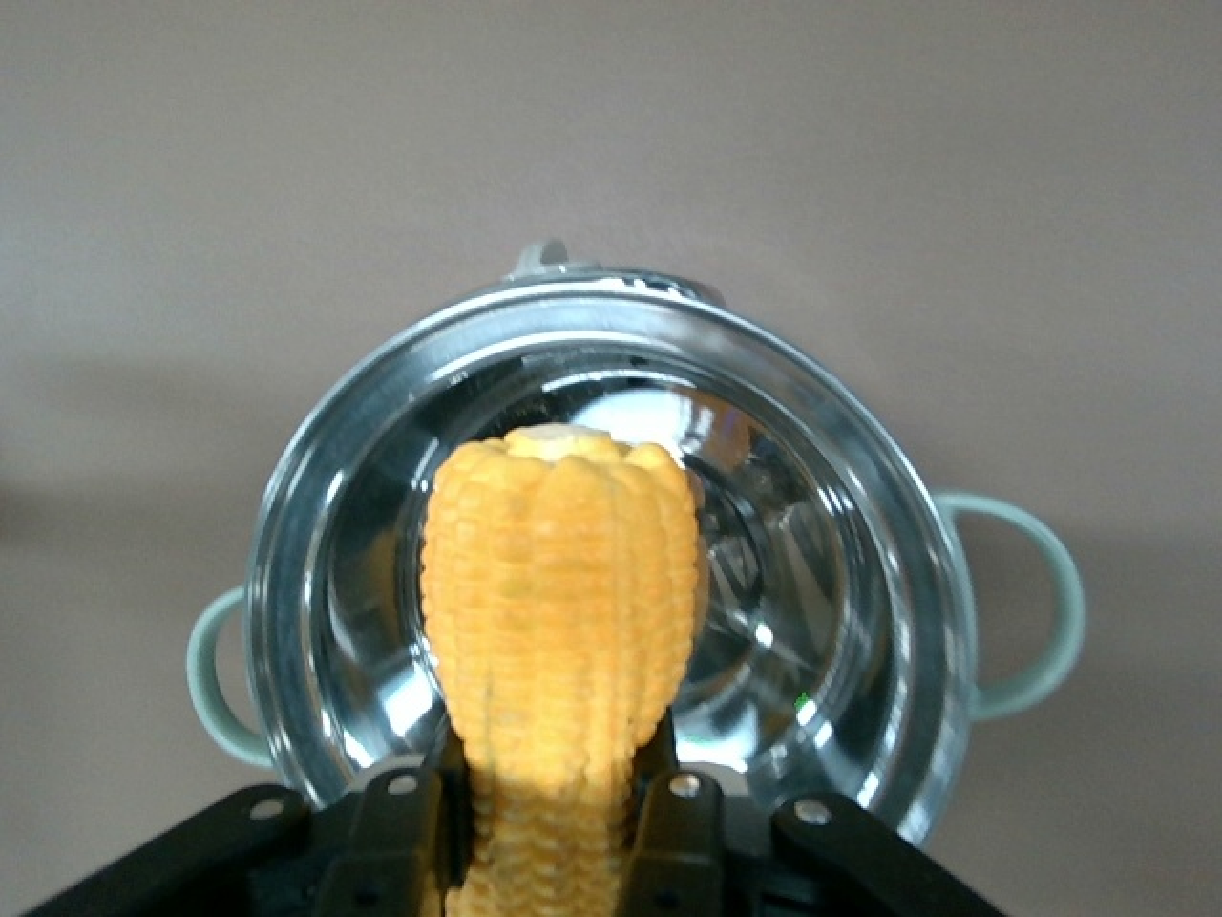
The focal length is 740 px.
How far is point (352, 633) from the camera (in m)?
0.274
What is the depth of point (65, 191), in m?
0.409
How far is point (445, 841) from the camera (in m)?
0.119
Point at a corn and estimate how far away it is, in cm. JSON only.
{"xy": [558, 562], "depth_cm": 12.1}
